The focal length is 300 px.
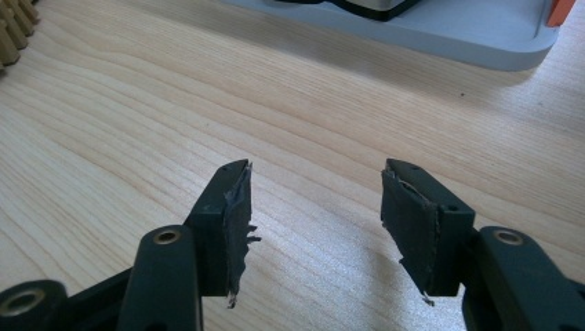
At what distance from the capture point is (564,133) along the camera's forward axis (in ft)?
0.460

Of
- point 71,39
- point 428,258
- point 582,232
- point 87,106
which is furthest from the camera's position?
point 71,39

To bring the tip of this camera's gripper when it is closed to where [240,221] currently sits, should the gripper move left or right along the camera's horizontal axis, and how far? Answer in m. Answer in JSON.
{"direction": "left", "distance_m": 0.023}

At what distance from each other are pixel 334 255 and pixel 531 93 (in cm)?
13.6

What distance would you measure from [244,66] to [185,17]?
84 millimetres

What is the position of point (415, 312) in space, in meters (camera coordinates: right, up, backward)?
(0.044, -0.052, -0.106)

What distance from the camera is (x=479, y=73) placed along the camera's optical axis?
167mm

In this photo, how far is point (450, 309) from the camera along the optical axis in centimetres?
10.5

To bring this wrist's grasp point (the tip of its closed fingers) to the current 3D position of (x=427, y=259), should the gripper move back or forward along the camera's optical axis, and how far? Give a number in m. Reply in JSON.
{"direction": "back", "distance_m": 0.039}

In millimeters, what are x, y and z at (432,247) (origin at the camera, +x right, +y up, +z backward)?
(33, -20, -71)

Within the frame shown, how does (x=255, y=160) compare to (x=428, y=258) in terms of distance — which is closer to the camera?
(x=428, y=258)

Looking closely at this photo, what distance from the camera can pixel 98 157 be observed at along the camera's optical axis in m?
0.159

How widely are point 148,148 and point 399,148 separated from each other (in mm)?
129

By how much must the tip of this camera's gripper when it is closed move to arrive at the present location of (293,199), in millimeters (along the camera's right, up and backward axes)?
(-8, -9, -22)

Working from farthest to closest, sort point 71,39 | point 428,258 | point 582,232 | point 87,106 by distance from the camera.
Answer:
point 71,39 > point 87,106 > point 582,232 > point 428,258

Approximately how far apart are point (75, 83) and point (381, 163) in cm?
20.1

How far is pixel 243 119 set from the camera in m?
0.164

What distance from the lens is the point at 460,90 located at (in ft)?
0.529

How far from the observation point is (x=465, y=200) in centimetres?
12.6

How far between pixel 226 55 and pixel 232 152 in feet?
0.265

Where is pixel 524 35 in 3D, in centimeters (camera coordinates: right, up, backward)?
(13.1, 7.3, -16.7)

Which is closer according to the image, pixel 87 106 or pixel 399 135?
pixel 399 135

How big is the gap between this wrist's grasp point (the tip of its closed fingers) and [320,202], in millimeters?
23

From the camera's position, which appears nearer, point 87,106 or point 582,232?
point 582,232

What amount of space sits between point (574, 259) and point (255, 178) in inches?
5.07

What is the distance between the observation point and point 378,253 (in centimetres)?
11.8

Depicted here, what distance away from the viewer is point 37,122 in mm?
179
